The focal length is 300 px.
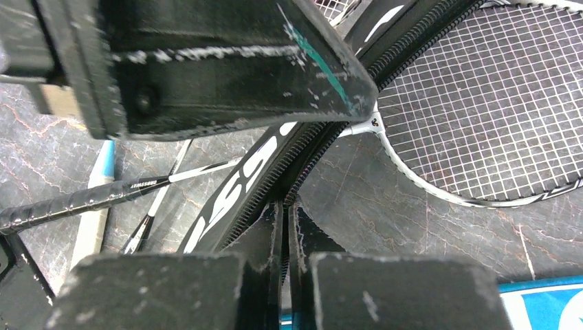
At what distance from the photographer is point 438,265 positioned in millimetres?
34

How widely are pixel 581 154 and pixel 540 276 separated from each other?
0.372ft

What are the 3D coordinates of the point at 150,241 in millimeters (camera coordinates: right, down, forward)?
(-161, 87, 341)

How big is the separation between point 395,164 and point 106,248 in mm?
343

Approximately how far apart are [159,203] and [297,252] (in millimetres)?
285

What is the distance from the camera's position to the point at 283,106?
0.316 feet

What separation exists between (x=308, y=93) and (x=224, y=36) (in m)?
0.030

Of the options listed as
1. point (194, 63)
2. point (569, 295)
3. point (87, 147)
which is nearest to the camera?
point (194, 63)

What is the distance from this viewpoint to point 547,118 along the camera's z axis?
272 mm

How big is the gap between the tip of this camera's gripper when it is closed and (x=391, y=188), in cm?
17.7

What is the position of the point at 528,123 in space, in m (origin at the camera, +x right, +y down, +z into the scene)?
(0.222, -0.040, 0.274)

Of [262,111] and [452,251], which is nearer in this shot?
[262,111]

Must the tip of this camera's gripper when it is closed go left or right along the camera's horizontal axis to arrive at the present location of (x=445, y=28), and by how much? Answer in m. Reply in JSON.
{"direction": "right", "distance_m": 0.065}

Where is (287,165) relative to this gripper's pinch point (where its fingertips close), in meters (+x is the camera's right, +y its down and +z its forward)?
(0.000, -0.017, -0.026)

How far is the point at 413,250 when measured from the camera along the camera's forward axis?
0.278 meters

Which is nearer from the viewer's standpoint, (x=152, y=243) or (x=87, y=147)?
(x=152, y=243)

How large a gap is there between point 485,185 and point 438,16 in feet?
0.694

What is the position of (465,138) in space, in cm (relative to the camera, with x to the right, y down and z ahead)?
(16.8, -2.6, 28.4)

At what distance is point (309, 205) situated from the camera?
1.011 feet

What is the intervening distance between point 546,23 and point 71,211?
518mm

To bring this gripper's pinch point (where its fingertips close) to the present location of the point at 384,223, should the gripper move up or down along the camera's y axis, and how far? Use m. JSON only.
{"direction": "down", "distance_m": 0.039}

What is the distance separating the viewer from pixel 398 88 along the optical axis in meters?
0.310

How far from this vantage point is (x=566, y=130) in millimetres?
267

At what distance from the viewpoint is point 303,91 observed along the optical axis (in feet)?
0.310

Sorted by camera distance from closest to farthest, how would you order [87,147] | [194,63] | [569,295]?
[194,63] → [569,295] → [87,147]

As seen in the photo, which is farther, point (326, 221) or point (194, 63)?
point (326, 221)

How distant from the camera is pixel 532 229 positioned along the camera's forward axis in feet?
0.853
